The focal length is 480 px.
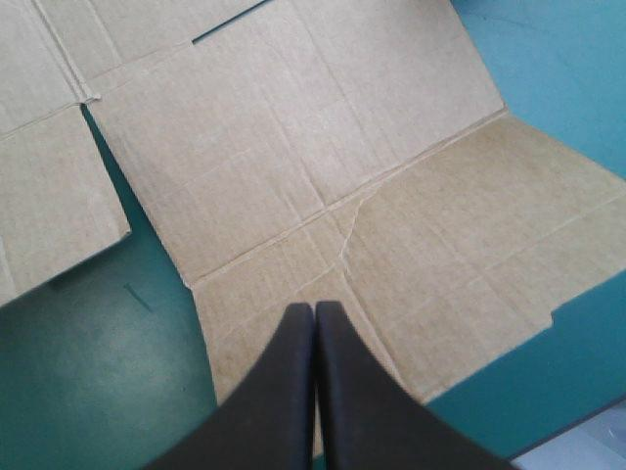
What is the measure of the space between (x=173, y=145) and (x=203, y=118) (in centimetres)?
2.0

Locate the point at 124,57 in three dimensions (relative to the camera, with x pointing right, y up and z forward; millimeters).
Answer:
(-91, 75, 240)

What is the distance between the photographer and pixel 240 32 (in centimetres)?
24.0

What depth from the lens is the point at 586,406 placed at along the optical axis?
0.238 meters

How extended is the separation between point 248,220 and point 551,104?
0.159m

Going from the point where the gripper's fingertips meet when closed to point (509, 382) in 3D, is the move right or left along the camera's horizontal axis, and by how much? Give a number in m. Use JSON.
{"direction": "right", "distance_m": 0.096}

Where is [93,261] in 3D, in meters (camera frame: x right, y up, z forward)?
(-0.105, -0.025, 0.237)

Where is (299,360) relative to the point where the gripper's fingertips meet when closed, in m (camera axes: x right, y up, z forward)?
(-0.003, 0.004, -0.032)

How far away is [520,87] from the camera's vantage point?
24.0cm

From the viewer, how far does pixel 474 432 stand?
0.776 feet

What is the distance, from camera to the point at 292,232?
0.240 meters

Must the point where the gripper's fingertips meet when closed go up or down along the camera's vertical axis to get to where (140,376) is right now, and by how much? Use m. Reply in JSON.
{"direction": "down", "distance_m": 0.049}

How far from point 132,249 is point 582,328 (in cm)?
22.3

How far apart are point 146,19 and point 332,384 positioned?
0.714 ft

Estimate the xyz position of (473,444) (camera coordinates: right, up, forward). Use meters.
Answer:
(0.021, -0.030, 0.063)

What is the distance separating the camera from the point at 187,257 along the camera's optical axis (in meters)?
0.239

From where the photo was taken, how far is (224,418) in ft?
0.233

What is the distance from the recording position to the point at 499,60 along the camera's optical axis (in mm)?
240

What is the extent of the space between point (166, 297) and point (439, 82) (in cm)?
17.1

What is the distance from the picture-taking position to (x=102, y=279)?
0.239 meters

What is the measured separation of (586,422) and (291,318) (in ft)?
0.694

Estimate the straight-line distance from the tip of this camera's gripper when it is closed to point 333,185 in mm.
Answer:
128
